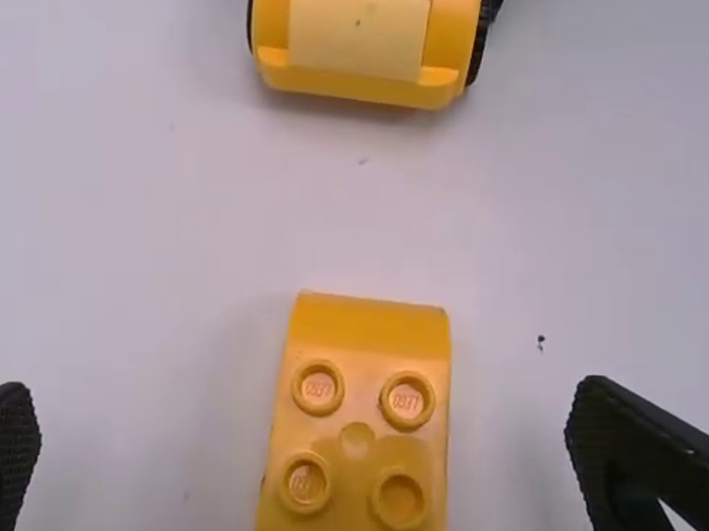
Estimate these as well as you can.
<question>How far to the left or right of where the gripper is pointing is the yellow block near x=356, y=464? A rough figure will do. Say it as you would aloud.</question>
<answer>right: nine millimetres</answer>
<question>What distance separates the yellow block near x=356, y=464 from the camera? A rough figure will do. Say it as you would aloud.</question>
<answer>ninety-four millimetres</answer>
